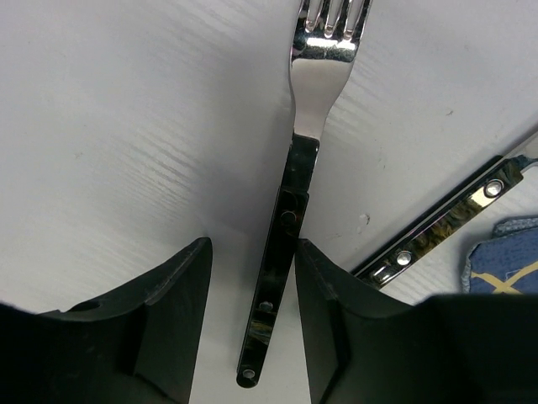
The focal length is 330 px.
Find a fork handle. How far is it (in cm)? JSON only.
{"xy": [292, 198], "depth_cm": 13.3}
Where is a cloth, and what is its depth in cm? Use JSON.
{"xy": [501, 265], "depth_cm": 14.9}
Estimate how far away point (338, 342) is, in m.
0.063
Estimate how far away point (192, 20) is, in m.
0.116
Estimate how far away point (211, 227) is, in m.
0.147
